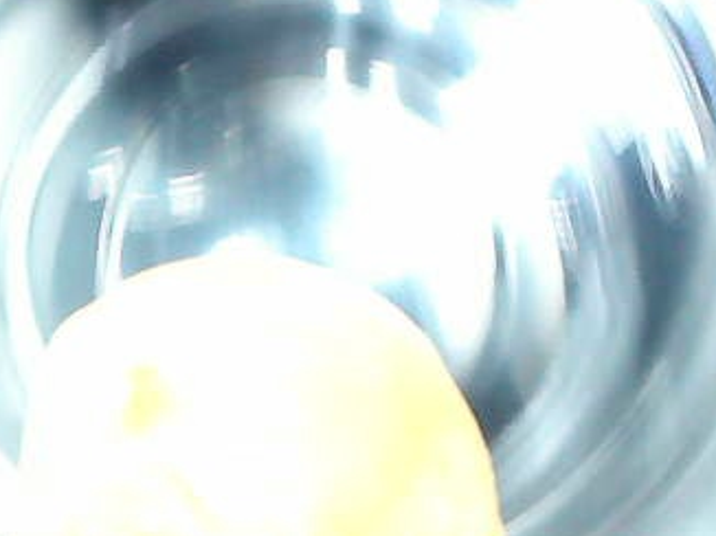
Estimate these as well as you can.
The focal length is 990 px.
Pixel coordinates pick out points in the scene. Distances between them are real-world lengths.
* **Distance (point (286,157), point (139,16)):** 2.7 in
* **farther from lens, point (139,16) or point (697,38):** point (139,16)
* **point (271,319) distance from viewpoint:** 3.7 in
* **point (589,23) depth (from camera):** 10.7 in
